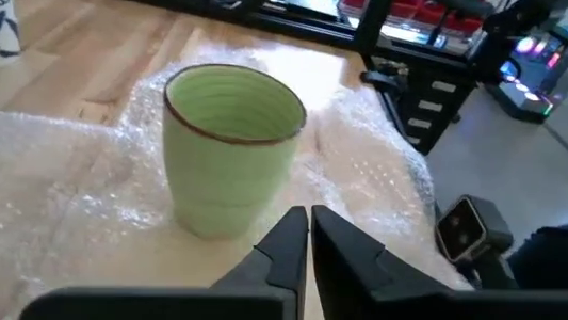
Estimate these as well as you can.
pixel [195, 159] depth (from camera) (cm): 20.3
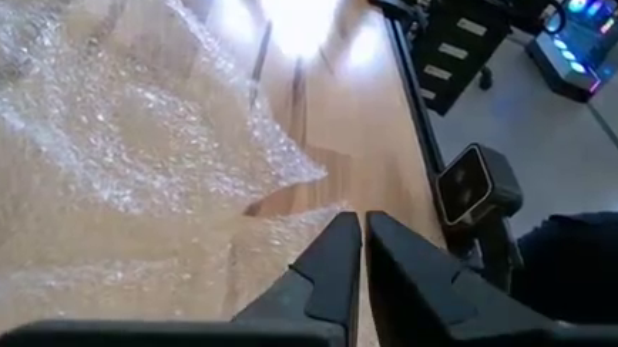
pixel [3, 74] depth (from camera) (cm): 26.1
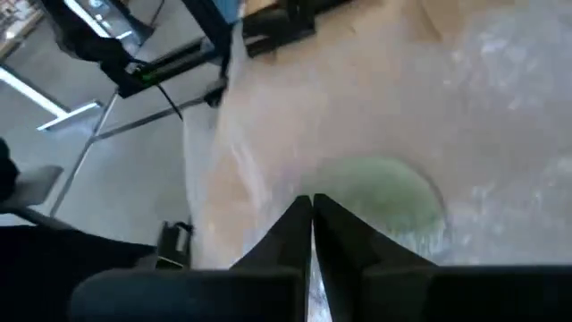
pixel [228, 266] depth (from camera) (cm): 29.2
